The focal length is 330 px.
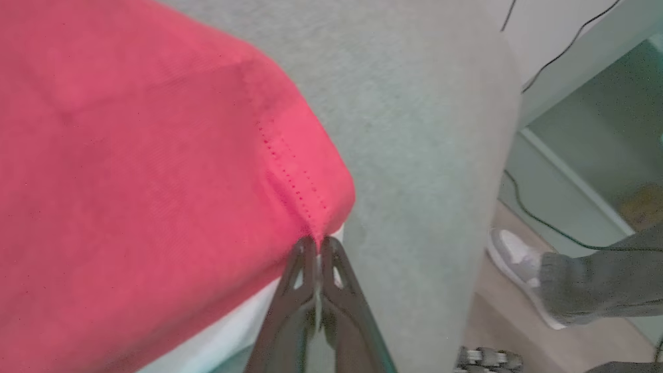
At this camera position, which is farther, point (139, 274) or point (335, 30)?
point (335, 30)

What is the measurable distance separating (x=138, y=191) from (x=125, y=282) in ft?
0.078

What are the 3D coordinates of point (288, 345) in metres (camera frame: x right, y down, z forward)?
(-0.009, 0.033, 0.063)

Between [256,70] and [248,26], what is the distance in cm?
3.6

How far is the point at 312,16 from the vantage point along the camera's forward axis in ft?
0.552

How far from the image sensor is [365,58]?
0.181 metres

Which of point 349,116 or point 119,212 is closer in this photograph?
point 119,212

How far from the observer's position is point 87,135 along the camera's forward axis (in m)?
0.081

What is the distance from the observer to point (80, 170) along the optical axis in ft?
0.255

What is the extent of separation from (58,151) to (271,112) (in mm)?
62

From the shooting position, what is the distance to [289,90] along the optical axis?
11.9 centimetres

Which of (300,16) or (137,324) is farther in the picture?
(300,16)

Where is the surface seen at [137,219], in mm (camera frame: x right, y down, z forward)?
(-50, 8, 81)

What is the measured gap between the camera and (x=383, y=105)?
0.568 feet

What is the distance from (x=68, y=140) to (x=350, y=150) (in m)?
0.099

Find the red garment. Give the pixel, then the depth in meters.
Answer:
[91, 167], 0.079 meters

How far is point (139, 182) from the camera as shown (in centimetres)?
8.4

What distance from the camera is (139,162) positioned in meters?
0.086
